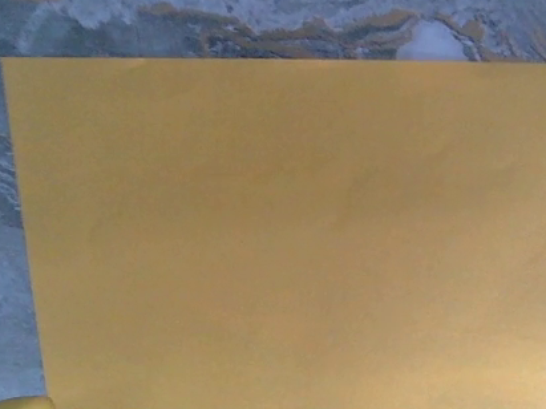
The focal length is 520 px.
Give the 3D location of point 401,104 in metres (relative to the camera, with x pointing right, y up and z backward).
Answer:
(0.032, 0.024, -0.127)

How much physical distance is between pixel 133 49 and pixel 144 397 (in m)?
0.090

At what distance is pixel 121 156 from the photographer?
12.6cm

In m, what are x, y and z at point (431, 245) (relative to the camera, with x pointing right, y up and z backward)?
(0.042, -0.011, -0.135)

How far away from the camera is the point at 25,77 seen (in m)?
0.121

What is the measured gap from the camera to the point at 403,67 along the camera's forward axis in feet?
0.410

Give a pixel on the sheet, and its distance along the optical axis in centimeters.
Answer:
(363,294), 13.7 centimeters

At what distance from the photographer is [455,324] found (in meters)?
0.141

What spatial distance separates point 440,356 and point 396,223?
0.137 feet

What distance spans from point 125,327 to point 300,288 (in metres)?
0.047

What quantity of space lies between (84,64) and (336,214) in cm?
6.9

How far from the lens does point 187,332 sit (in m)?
0.137

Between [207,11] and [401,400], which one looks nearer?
[207,11]

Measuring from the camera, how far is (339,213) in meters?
0.132

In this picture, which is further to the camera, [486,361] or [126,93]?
[486,361]

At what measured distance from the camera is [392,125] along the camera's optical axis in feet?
0.419

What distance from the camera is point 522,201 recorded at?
0.439ft
